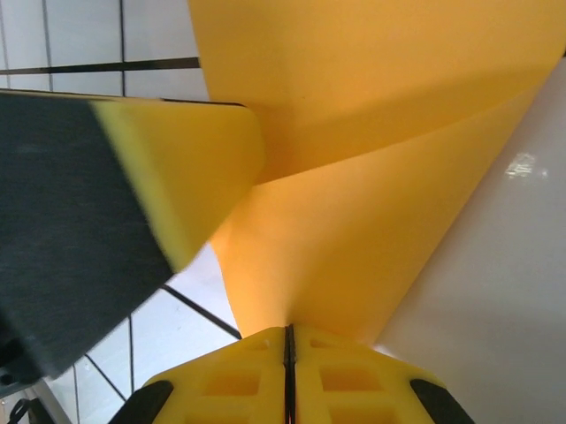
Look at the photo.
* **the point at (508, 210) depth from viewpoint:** 7.2 centimeters
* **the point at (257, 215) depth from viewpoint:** 10.9 centimeters
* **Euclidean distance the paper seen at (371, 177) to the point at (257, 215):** 3.9 centimeters
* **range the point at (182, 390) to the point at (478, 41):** 8.8 centimeters
